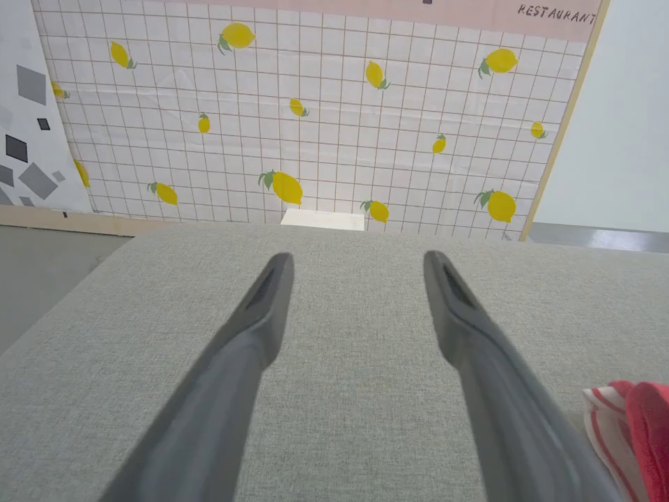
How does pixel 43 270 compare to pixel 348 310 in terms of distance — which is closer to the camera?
pixel 348 310

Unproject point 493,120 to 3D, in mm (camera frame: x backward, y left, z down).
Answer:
(-804, -391, -322)

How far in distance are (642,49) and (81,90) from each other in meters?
1.486

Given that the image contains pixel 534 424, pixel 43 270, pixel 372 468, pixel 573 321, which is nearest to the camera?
pixel 534 424

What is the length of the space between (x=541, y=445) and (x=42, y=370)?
31.7cm

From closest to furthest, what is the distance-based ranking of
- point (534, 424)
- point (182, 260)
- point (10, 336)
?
point (534, 424) → point (182, 260) → point (10, 336)

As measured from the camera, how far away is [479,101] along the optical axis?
0.784 metres

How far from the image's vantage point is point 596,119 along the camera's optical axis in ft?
3.119

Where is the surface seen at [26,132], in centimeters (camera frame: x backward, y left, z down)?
(-89.5, 83.3, -32.1)

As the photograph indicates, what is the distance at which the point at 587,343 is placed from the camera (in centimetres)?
27.1

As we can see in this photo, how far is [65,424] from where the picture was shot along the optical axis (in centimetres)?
21.0

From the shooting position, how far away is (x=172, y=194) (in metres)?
0.972

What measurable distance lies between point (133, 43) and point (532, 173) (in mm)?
1030

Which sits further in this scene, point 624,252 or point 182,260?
point 624,252

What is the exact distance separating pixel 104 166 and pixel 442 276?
1105 mm

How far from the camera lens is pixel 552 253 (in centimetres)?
41.1

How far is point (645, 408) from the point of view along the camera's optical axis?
17.1 centimetres

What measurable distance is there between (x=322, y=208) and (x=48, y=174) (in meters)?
0.795

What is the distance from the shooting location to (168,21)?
2.406ft

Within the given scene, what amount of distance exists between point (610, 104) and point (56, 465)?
52.41 inches

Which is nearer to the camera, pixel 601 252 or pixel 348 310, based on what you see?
pixel 348 310

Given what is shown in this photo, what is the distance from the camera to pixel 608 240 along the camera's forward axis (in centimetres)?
114.6

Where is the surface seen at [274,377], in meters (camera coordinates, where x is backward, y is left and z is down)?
(-0.242, 0.042, 0.089)
